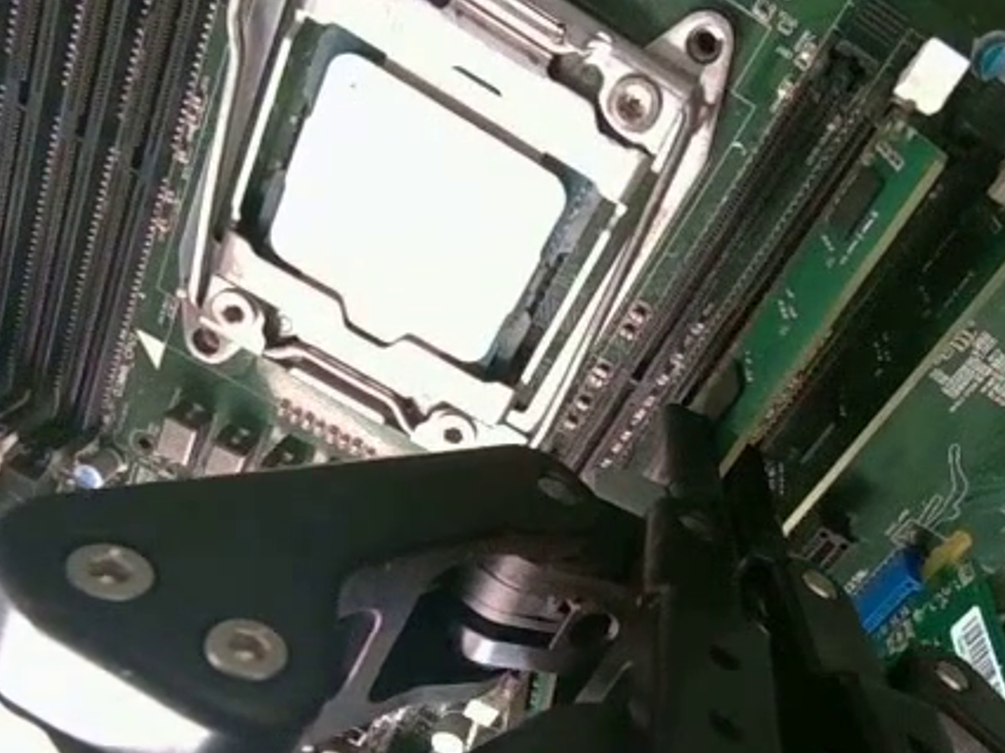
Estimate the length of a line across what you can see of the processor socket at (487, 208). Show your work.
Real size ≈ 7.6 cm
Endpoints: (219, 138), (650, 251)
Size in the image = √((650 - 219)² + (251 - 138)²) = 446 px
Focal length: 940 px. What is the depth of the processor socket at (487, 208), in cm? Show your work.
Depth = focal length × real size / size in the image = 940 × 7.6 / 446 = 16.0 cm
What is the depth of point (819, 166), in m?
0.15
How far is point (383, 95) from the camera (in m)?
0.15
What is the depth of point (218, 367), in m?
0.19
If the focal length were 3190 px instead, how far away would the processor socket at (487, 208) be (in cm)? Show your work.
Depth = focal length × real size / size in the image = 3190 × 7.6 / 446 = 54.4 cm
